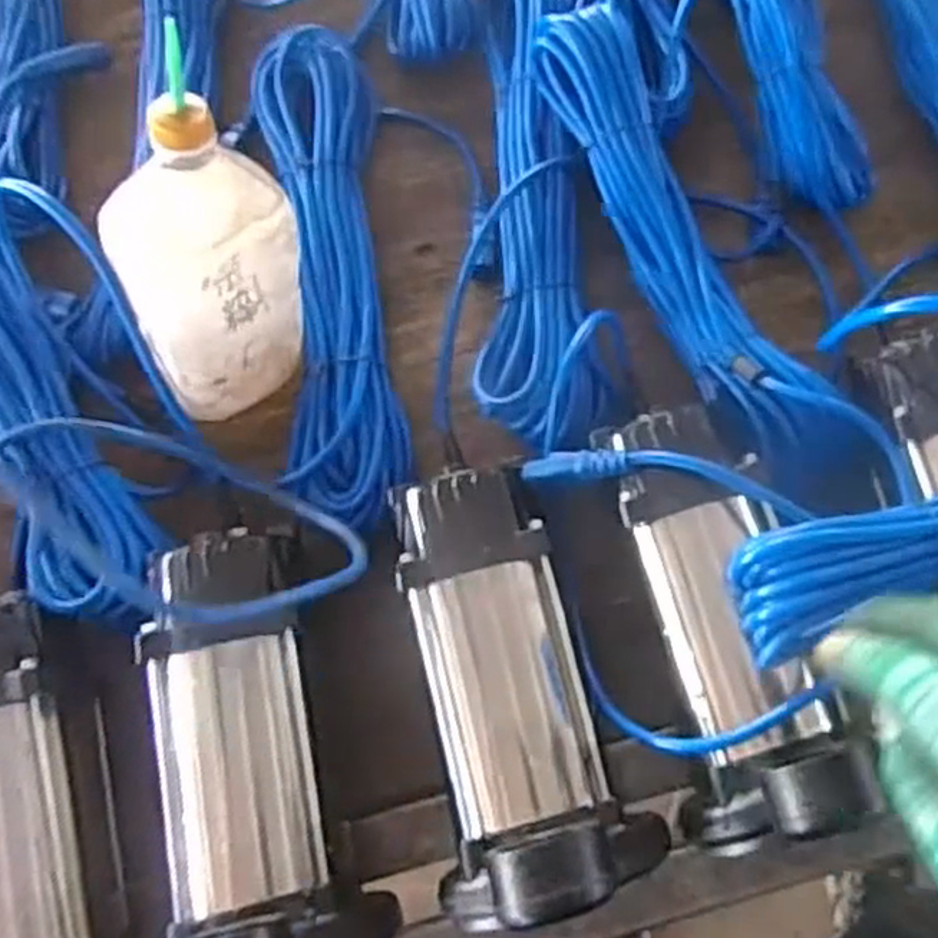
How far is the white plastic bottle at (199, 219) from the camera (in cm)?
55.6
